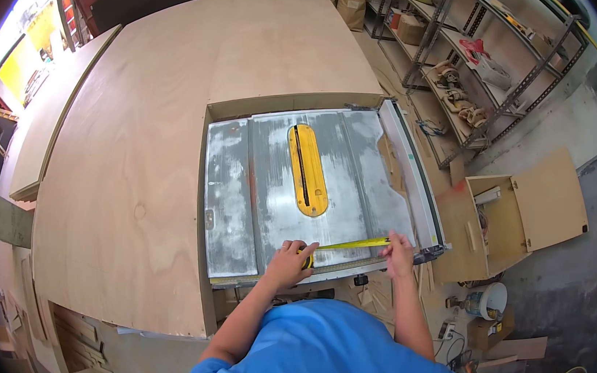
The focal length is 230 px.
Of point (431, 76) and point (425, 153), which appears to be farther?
point (425, 153)

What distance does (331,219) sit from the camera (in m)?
0.671

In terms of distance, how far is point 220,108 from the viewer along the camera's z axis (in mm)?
861

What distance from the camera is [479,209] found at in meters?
1.456

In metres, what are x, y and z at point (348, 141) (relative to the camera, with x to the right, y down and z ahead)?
(0.179, -0.163, 0.786)

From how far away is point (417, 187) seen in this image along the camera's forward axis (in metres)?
0.647

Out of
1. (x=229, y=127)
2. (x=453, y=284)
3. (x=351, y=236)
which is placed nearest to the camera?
(x=351, y=236)

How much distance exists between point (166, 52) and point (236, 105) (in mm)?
809

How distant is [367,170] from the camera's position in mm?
743

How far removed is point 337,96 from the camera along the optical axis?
2.948 ft

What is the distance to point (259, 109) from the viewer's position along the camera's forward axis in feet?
2.970

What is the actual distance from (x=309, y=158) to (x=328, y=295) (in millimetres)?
978

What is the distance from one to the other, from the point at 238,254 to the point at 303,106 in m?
0.655

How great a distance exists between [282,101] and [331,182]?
16.73 inches

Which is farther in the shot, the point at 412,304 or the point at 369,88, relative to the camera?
the point at 369,88

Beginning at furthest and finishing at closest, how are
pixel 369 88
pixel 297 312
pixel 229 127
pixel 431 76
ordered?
pixel 431 76, pixel 369 88, pixel 229 127, pixel 297 312

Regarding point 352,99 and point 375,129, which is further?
point 352,99

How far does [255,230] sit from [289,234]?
0.104 metres

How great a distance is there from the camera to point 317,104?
3.007 feet

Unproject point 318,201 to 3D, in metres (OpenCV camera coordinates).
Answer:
(0.062, 0.048, 0.695)

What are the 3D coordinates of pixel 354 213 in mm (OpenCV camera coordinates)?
(176, 85, 685)

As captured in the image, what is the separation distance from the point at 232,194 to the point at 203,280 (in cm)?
28.8

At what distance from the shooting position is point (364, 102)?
0.909 m
